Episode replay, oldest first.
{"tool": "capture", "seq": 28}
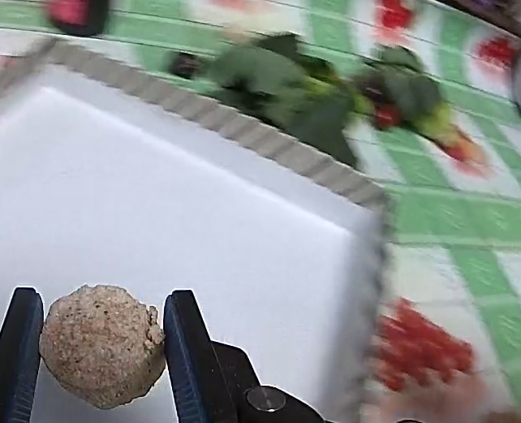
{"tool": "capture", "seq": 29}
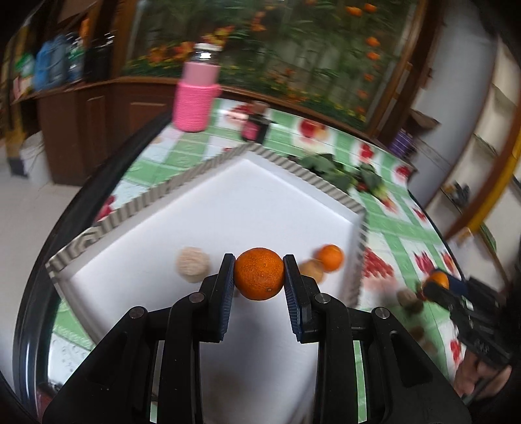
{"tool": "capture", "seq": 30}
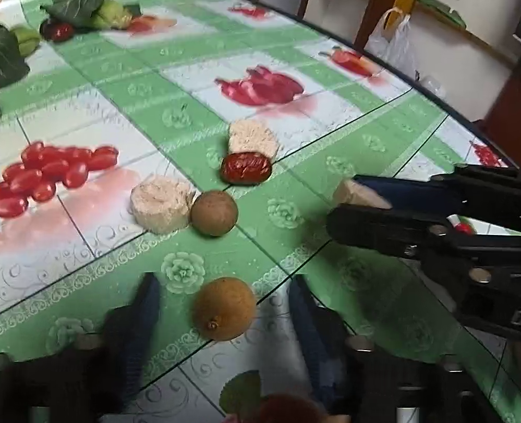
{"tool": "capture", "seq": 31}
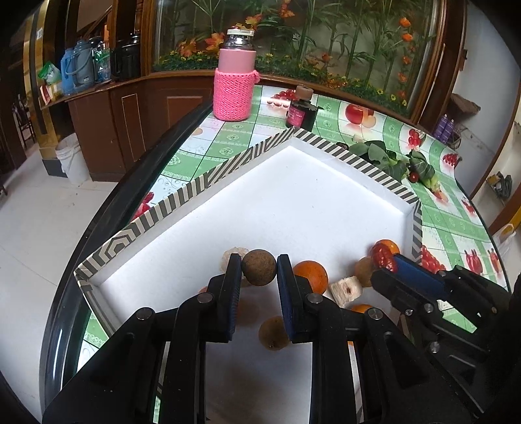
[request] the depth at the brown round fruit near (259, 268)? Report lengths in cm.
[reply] 11.4 centimetres
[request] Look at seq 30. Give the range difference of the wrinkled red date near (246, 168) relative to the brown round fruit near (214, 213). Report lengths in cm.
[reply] 3.2 centimetres
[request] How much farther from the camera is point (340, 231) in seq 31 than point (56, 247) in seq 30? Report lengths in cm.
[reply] 7.7 centimetres
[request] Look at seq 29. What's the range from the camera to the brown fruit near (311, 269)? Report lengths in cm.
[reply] 18.5 centimetres
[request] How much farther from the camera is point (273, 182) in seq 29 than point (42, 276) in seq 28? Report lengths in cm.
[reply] 11.8 centimetres
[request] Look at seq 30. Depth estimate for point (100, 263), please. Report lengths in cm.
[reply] 13.1 centimetres
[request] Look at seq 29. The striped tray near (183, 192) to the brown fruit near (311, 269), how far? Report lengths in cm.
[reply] 17.1 centimetres
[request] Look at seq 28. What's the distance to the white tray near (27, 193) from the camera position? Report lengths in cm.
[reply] 22.3 centimetres
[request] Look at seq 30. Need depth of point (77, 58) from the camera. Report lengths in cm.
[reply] 24.5 centimetres
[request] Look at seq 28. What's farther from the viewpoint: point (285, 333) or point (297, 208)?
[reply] Point (297, 208)
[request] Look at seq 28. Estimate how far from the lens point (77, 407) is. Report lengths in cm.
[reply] 16.6 centimetres
